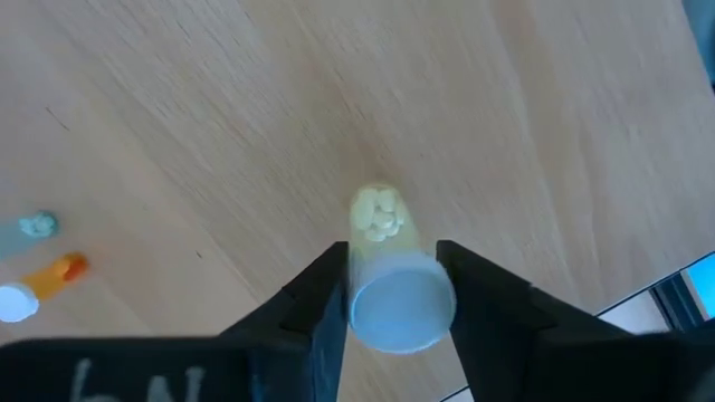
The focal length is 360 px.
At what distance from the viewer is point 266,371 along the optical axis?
0.05 meters

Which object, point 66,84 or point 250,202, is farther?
point 66,84

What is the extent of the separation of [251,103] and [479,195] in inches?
3.66

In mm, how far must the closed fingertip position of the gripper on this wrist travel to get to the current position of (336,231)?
38

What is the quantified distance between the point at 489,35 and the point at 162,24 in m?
0.11

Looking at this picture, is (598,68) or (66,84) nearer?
(598,68)

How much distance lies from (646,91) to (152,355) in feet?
0.56

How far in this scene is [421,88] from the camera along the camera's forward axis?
13.0cm

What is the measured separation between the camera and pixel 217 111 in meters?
0.13

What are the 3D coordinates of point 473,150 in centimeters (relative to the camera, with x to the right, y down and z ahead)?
(4.4, -1.8, 13.6)

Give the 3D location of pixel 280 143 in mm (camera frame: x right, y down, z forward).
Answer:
(-28, -21, 133)

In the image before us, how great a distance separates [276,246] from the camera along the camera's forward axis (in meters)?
0.14

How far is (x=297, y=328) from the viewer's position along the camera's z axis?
0.06 meters

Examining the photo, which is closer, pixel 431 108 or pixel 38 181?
pixel 431 108

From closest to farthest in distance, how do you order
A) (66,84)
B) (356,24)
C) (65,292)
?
(356,24), (66,84), (65,292)

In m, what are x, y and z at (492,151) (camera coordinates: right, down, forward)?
(0.052, -0.018, 0.136)

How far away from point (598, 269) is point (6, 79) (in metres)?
0.39

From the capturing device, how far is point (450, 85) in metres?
0.13

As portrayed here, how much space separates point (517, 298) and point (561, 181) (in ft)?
0.30

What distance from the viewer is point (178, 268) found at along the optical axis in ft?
0.98

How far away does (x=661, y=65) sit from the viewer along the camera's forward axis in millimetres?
131

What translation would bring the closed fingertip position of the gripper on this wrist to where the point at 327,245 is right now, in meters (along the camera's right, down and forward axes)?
(-0.022, 0.000, 0.034)

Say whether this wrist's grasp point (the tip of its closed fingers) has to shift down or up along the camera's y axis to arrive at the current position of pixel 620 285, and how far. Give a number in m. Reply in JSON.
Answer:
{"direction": "down", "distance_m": 0.019}

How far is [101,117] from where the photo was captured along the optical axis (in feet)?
0.88

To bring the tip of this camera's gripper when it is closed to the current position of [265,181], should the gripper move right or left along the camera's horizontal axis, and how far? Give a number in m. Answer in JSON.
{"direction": "left", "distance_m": 0.045}

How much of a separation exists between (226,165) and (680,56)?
0.568 ft

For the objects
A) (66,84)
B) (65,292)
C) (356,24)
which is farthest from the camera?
(65,292)
